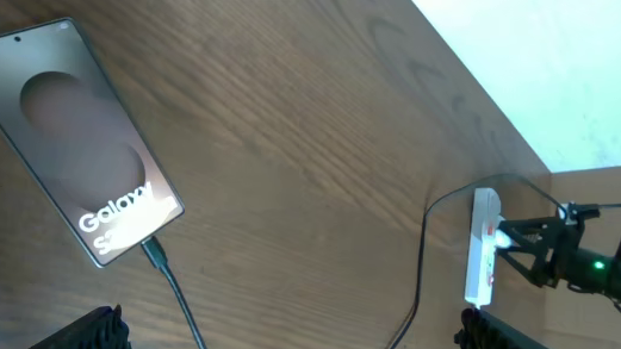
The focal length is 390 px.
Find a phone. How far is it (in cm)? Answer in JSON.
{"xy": [30, 69], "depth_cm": 25.7}
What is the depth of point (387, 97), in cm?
54.6
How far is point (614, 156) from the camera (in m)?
0.94
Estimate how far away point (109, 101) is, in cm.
29.0
